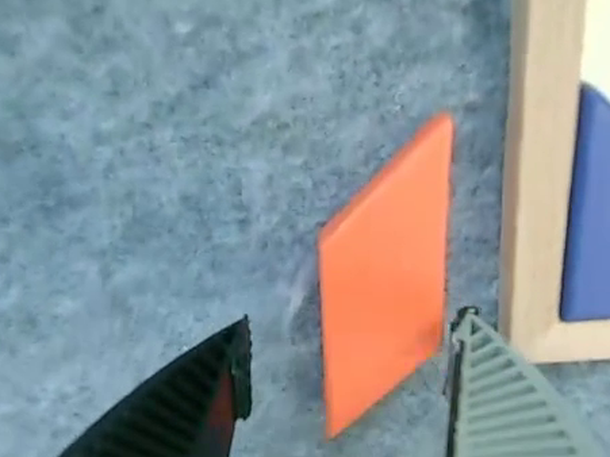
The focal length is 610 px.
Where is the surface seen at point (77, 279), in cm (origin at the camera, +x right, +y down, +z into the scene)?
(-5.0, 1.1, 13.4)

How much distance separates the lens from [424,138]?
0.118m

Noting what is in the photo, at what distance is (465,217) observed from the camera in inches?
5.07

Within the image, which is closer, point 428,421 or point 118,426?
point 118,426

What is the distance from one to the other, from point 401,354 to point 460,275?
0.022 m

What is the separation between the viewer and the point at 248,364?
0.121m

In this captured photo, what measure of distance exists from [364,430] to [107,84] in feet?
0.323

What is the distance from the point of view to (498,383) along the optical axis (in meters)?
0.101

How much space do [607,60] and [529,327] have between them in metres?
0.054

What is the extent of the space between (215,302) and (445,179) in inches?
2.22

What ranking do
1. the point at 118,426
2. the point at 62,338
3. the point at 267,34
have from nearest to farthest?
the point at 118,426, the point at 267,34, the point at 62,338

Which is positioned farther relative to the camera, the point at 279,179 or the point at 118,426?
the point at 279,179

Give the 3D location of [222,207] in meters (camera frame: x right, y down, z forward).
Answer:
(-0.017, -0.004, 0.128)

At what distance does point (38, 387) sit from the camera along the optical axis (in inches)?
5.69

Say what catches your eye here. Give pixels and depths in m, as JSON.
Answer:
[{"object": "wooden tray", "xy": [541, 127], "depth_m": 0.113}, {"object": "orange parallelogram", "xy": [387, 276], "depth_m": 0.125}]

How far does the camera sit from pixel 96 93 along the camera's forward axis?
0.391 feet

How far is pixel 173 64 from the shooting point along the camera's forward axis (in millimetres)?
117

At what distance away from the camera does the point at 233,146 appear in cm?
12.3
